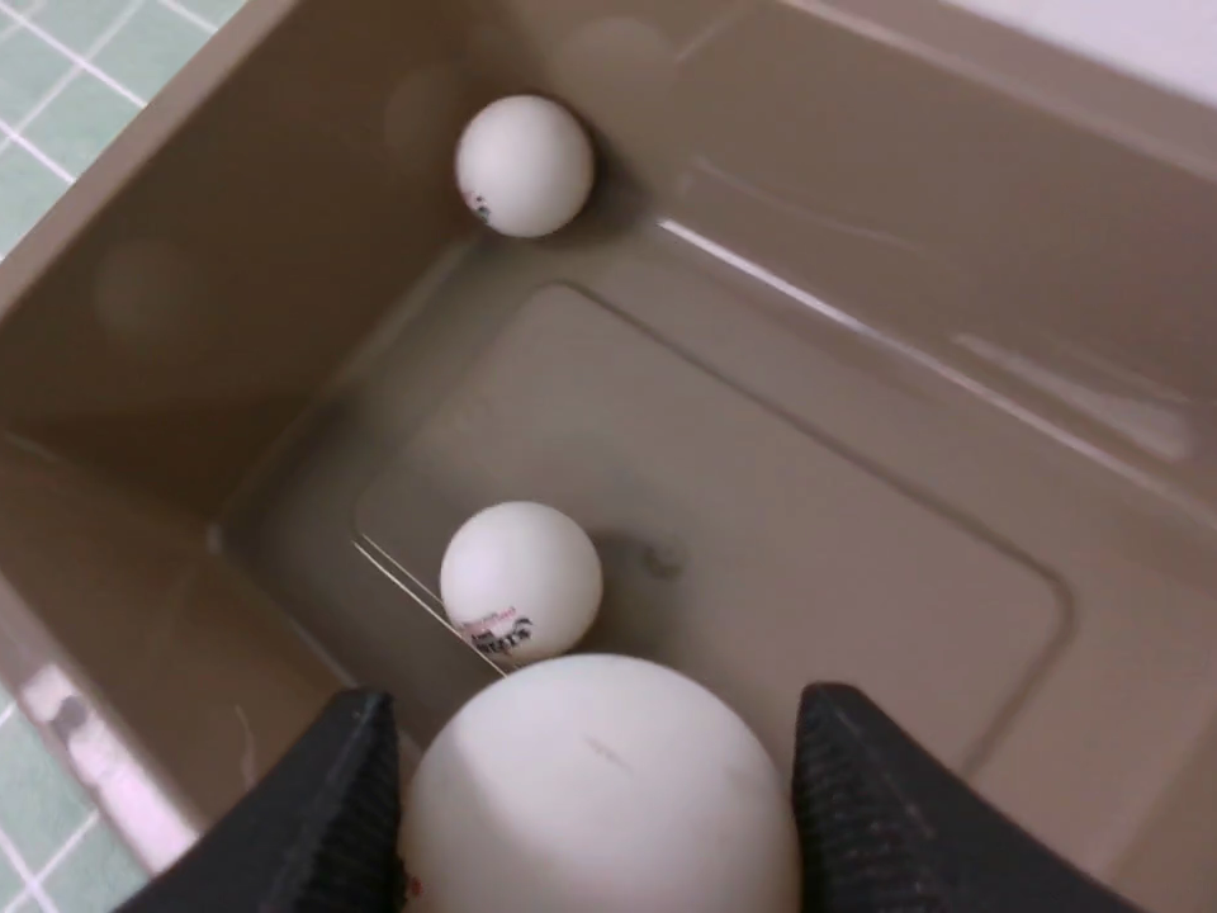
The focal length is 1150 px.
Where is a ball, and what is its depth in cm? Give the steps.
Location: (524, 160)
Edges: (476, 116), (575, 215)
Size in pixels = √((575 - 476)² + (215 - 116)²) = 140 px
Physical size ≈ 3.9 cm
Distance = focal length · physical size / size in pixels = 1150 · 3.9 / 140 = 32.0 cm
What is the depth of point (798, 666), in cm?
26.8
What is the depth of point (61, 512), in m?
0.28
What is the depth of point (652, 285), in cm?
32.5
